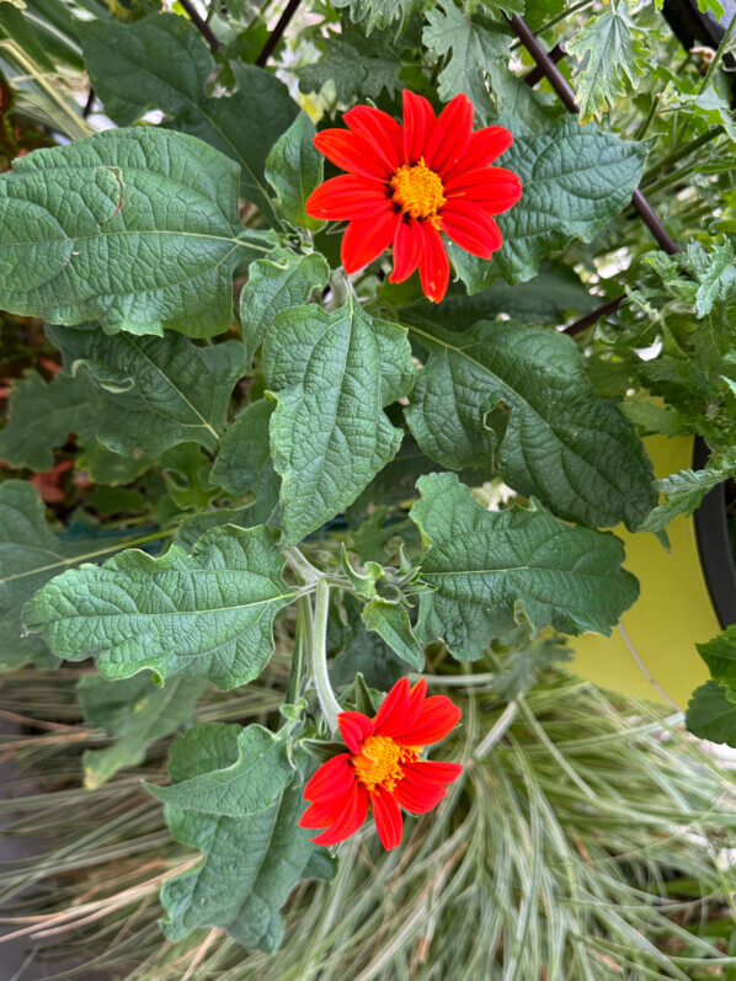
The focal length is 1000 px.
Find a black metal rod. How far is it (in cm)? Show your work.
Pixel: (575, 108)
Edge pixels: (513, 17), (673, 254)
Size in pixels = sqrt((673 - 513)^2 + (254 - 17)^2) = 286 px
Physical size ≈ 9.9 cm
Distance = focal length * physical size / size in pixels = 1000 * 9.9 / 286 = 34.6 cm
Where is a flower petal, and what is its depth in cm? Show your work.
Pixel: (348, 198)
Edge pixels: (305, 204), (387, 195)
Size in pixels = sqrt((387 - 305)^2 + (204 - 195)^2) = 82 px
Physical size ≈ 2.5 cm
Distance = focal length * physical size / size in pixels = 1000 * 2.5 / 82 = 30.5 cm
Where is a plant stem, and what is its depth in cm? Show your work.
Pixel: (321, 656)
Edge pixels: (320, 579), (332, 731)
Size in pixels = sqrt((332 - 320)^2 + (731 - 579)^2) = 152 px
Physical size ≈ 5.5 cm
Distance = focal length * physical size / size in pixels = 1000 * 5.5 / 152 = 36.2 cm
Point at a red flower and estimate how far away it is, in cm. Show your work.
Pixel: (415, 186)
Edge pixels: (316, 188), (521, 188)
Size in pixels = 521 - 316 = 205 px
Physical size ≈ 6.5 cm
Distance = focal length * physical size / size in pixels = 1000 * 6.5 / 205 = 31.7 cm
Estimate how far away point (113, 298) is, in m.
0.336
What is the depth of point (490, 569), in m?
0.374
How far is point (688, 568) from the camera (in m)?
0.405
